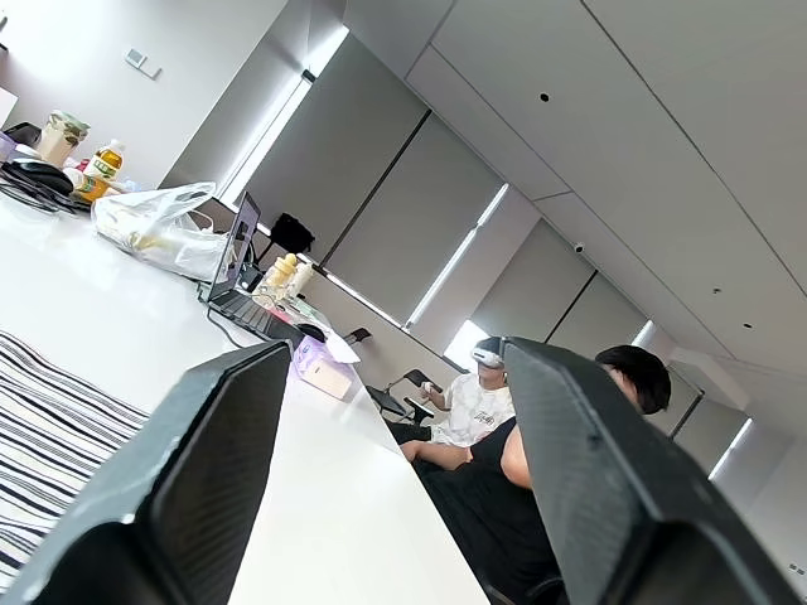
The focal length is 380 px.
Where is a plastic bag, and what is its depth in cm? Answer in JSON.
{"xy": [149, 226], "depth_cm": 77.6}
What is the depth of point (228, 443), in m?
0.071
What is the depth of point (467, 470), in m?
1.114
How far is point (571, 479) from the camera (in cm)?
6.8
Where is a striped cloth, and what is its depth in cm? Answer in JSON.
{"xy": [63, 427], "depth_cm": 26.5}
